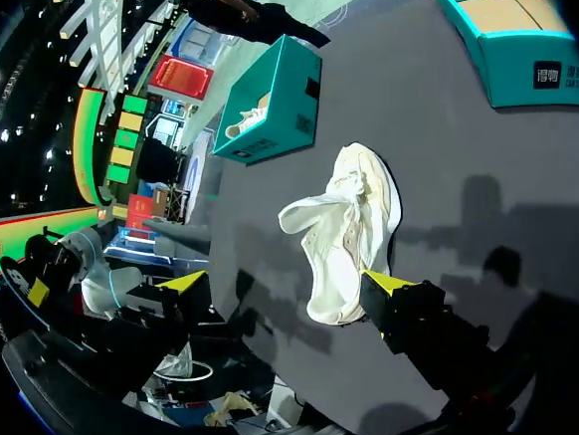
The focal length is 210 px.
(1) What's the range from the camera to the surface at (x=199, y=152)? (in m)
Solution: 4.78 meters
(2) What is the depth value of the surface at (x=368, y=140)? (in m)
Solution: 0.36 meters
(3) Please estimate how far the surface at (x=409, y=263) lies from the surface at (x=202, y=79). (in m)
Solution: 7.80 meters
